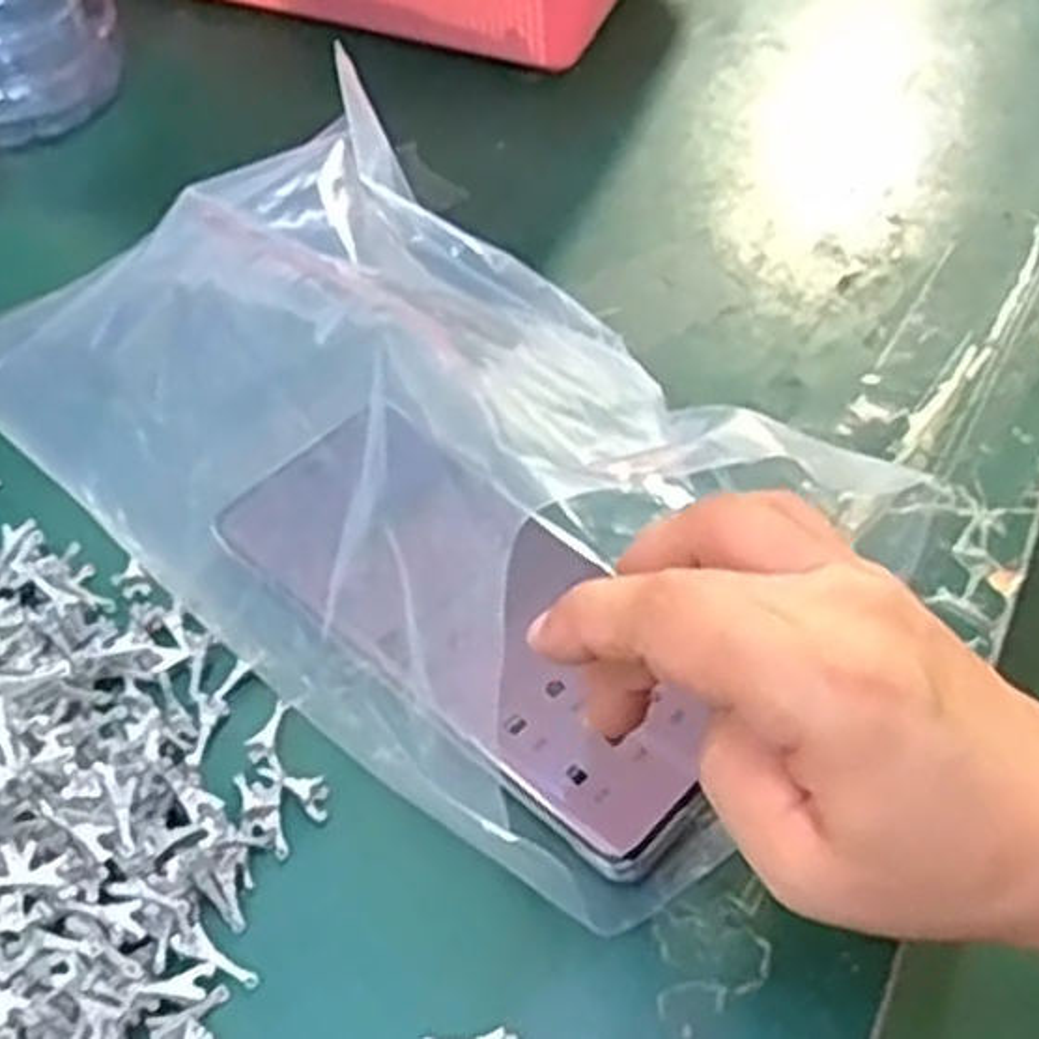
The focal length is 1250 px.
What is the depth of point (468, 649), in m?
0.350
